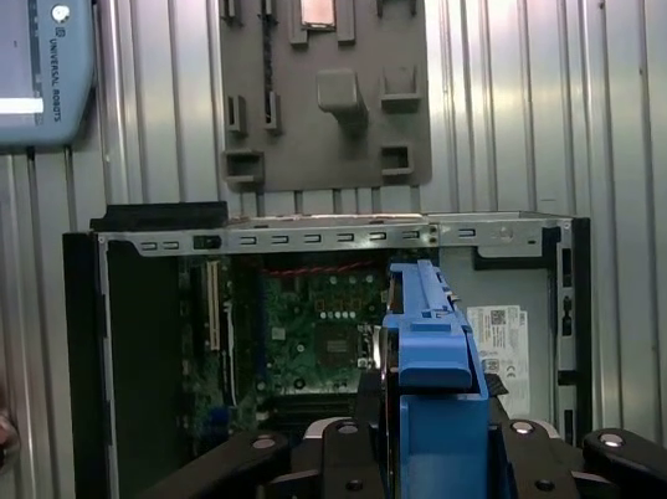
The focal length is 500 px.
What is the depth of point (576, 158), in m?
0.504
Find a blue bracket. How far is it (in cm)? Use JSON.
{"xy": [440, 371], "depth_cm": 12.1}
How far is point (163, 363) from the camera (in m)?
0.442
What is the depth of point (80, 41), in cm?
47.2
